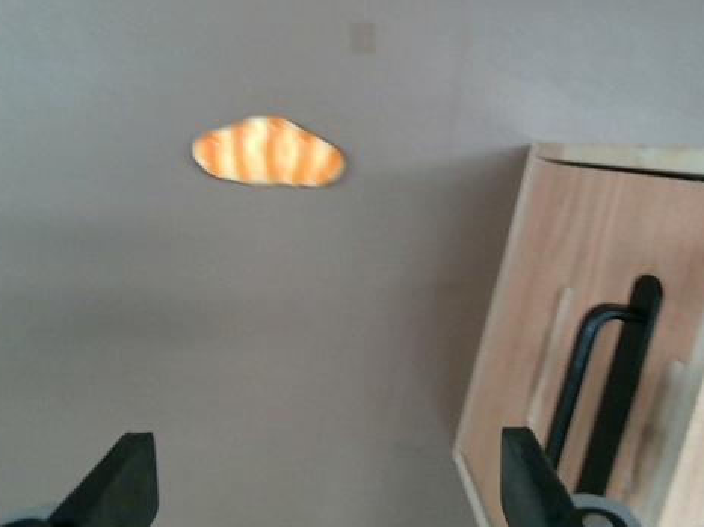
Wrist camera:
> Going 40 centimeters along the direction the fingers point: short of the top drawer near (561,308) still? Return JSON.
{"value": false}
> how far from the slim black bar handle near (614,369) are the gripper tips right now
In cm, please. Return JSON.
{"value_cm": 24.8}
